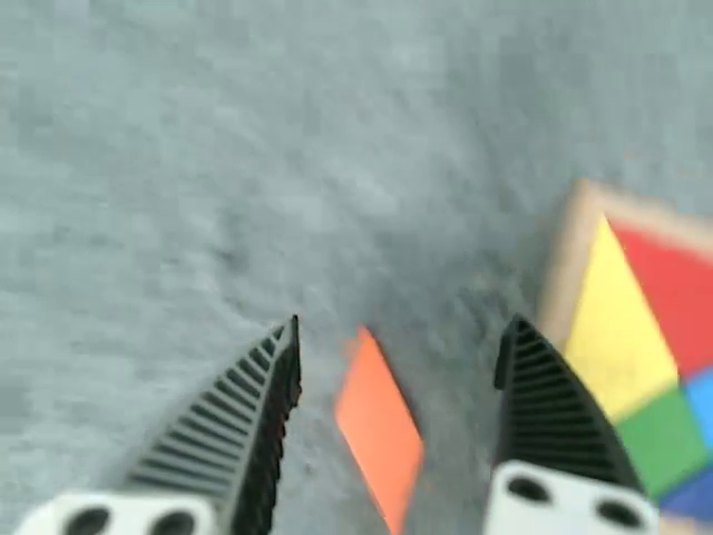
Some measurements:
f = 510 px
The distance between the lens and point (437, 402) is 187 millimeters.
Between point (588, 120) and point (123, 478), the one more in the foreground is point (123, 478).
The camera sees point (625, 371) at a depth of 181 millimeters.
